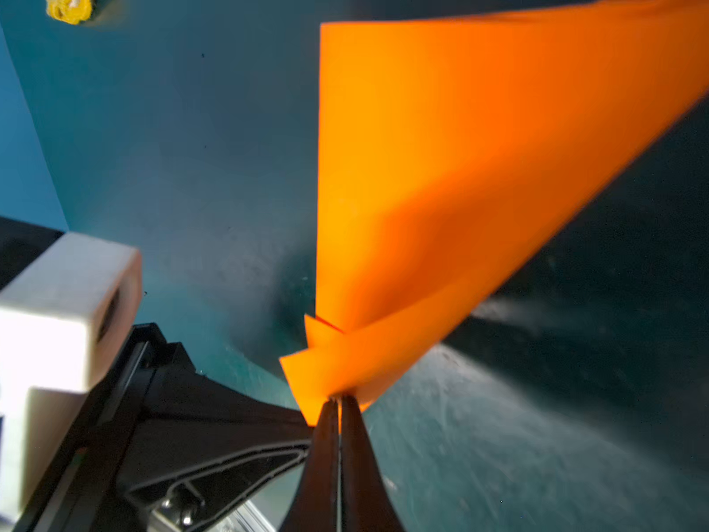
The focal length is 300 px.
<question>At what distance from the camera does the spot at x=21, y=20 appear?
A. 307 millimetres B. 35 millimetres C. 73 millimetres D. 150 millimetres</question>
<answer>A</answer>
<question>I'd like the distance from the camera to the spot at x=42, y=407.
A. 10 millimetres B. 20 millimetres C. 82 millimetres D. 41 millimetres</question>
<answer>C</answer>
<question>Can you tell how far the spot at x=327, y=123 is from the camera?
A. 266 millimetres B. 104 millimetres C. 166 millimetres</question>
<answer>B</answer>
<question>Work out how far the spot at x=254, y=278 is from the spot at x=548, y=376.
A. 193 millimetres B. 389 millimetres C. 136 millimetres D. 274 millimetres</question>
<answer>C</answer>
